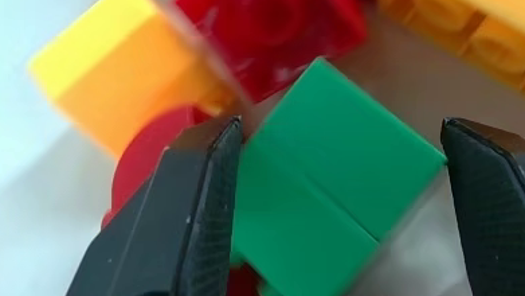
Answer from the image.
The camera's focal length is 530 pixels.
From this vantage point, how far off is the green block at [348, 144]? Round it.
4 inches
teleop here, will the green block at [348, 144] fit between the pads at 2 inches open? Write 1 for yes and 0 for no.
1
